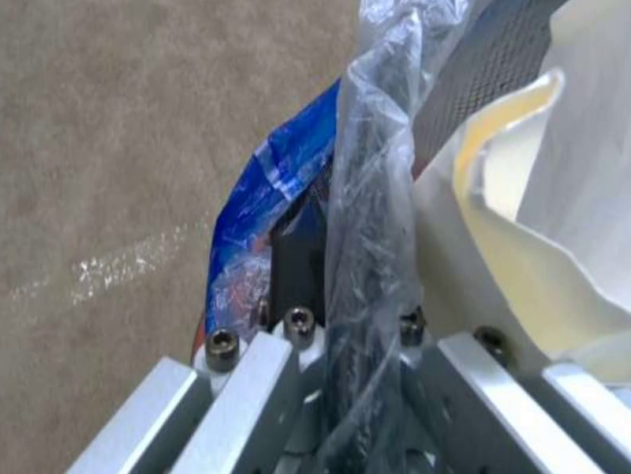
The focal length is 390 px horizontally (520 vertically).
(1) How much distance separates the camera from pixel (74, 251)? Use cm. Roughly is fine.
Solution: About 51 centimetres from the camera.
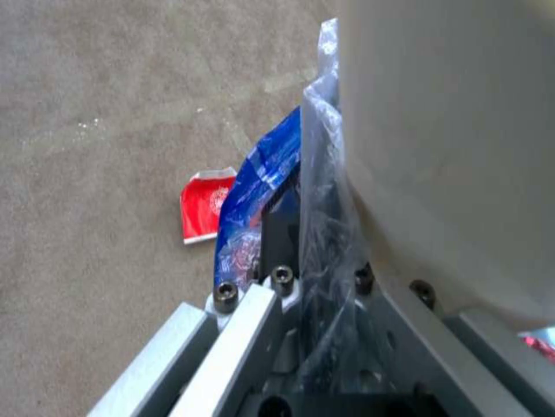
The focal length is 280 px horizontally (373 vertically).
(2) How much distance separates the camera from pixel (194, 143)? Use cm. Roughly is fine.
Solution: About 68 centimetres from the camera.
